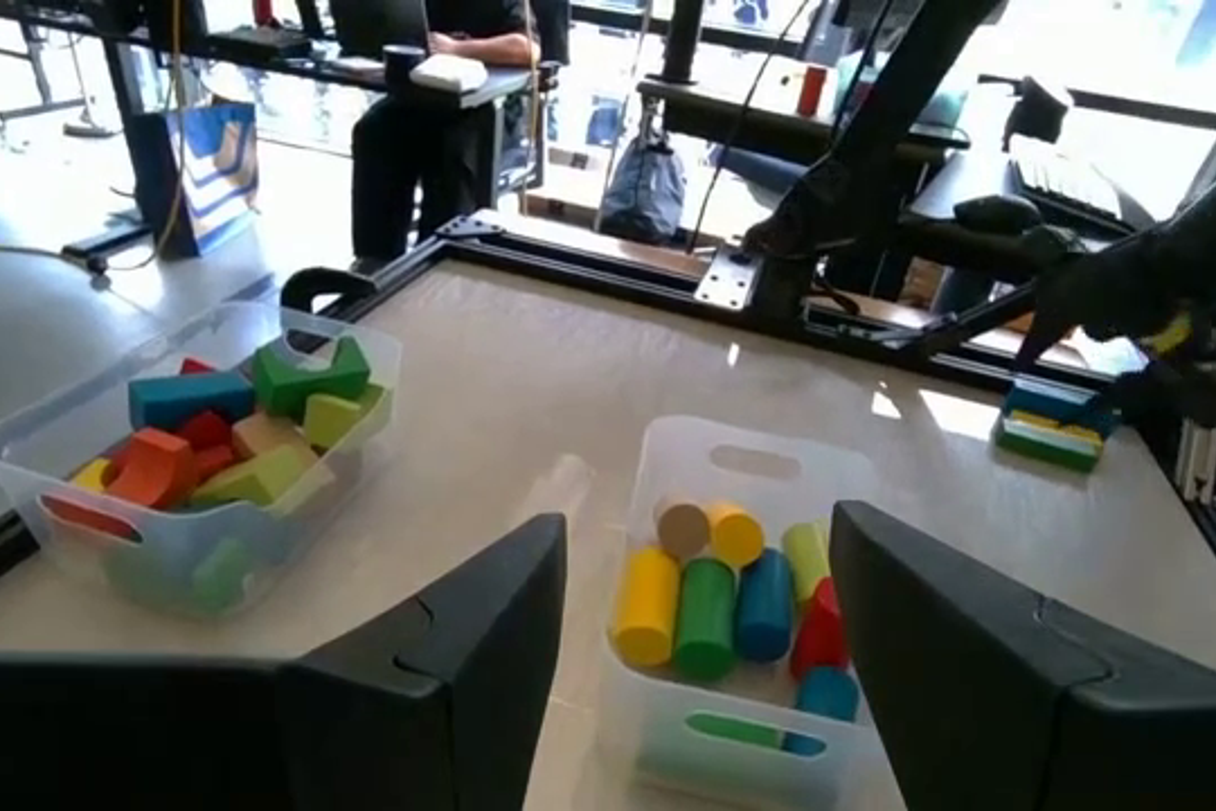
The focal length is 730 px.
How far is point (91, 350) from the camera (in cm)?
215.1
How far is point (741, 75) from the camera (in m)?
1.136
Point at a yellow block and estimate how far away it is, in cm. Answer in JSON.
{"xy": [647, 607], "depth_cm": 37.7}
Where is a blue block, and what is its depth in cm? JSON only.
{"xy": [165, 402], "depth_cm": 40.4}
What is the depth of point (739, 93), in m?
1.060
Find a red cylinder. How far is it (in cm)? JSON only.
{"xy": [820, 649], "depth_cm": 36.1}
